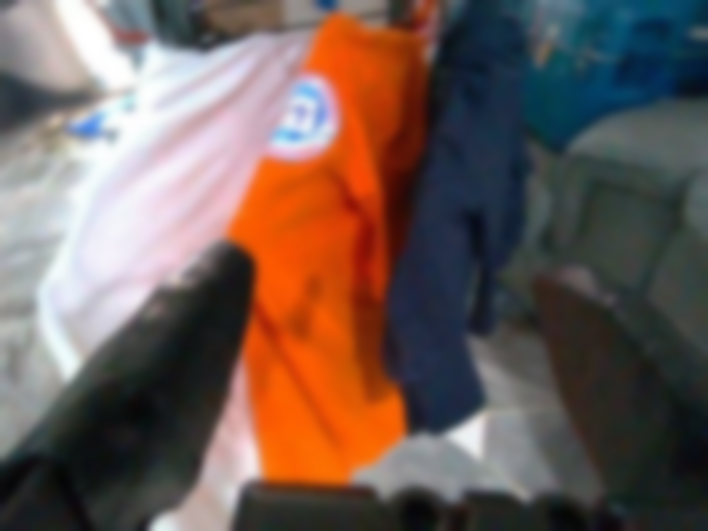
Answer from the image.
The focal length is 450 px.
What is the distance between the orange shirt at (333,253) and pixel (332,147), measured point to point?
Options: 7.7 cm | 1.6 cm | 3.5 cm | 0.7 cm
7.7 cm
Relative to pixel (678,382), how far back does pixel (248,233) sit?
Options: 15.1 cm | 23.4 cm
23.4 cm
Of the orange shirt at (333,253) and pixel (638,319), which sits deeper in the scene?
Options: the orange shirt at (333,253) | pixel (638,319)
the orange shirt at (333,253)
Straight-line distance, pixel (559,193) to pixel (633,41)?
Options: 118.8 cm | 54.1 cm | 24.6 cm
24.6 cm
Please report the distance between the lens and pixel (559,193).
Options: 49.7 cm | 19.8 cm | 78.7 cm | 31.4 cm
78.7 cm
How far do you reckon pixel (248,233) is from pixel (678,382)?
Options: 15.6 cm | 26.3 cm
26.3 cm
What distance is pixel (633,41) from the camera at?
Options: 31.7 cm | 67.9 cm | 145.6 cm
67.9 cm
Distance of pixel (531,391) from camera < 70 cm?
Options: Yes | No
No
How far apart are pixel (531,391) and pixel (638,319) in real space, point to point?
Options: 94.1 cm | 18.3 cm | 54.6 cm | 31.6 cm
94.1 cm
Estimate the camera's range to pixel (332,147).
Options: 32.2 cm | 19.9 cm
32.2 cm
